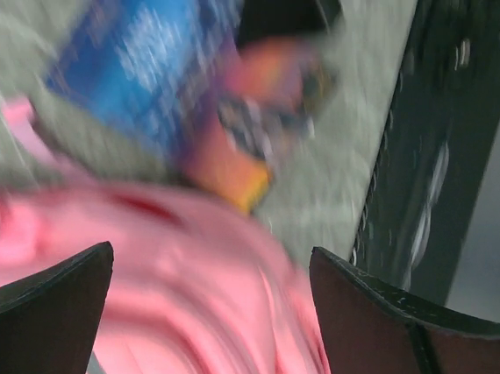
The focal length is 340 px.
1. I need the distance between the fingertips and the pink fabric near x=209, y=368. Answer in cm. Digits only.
9
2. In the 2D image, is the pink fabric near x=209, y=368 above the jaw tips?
no
